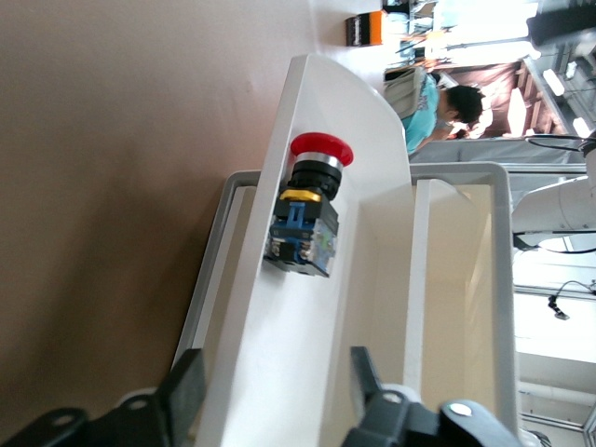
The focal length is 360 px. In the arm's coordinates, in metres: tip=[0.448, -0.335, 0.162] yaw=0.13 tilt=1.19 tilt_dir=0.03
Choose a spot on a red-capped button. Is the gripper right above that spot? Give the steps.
Red-capped button: at (311, 142)
Where the gripper would land: (35, 312)
Gap right in the image: about 0.071 m
Gap up in the image: about 0.102 m
Image right, in the arm's axes = (cos(yaw), sin(yaw)) = (cos(0.13), sin(0.13)) = (0.992, 0.130)
Image up, in the arm's axes = (-sin(yaw), cos(yaw)) = (-0.130, 0.992)
Move = gap right * image right + gap up * image up = 0.071 * (0.992, 0.130) + 0.102 * (-0.130, 0.992) = (0.057, 0.110) m
Target = tip + move = (0.448, -0.335) + (0.057, 0.110) = (0.505, -0.225) m
Length of the move = sqrt(0.057^2 + 0.110^2) = 0.124 m
Lined up (within 0.02 m)? 0.124 >= 0.02, so no
